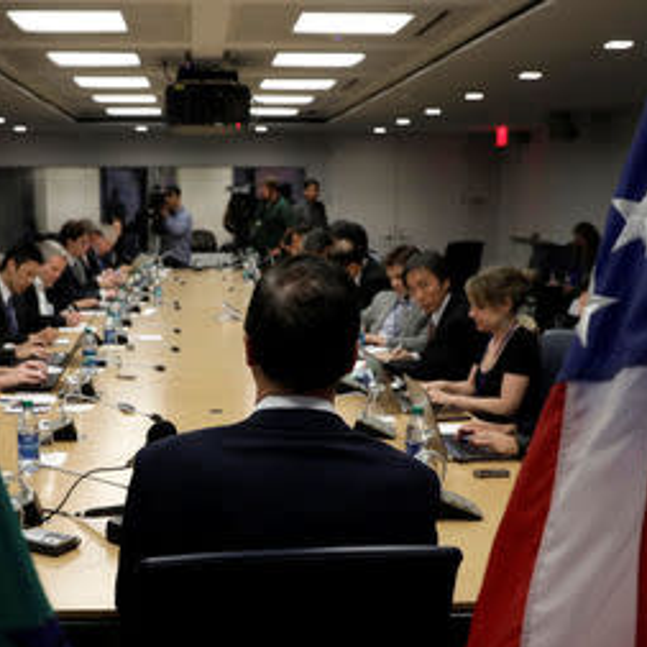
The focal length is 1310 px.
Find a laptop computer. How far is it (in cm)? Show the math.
Location: (441, 438)
Opposite edges: (405, 377), (476, 461)
Apparent span = √((476 − 405)² + (461 − 377)²) = 110 px
Real span ≈ 34.6 cm
Distance from the camera = focal length × real span ÷ apparent span = 1310 × 34.6 ÷ 110 = 412.1 cm
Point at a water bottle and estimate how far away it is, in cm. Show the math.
Location: (26, 441)
Opposite edges: (26, 402), (29, 471)
Apparent span = √((29 − 26)² + (471 − 402)²) = 69 px
Real span ≈ 20.6 cm
Distance from the camera = focal length × real span ÷ apparent span = 1310 × 20.6 ÷ 69 = 391.1 cm
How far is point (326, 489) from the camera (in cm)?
285.9
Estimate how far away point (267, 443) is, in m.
2.879
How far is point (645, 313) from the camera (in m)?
2.305
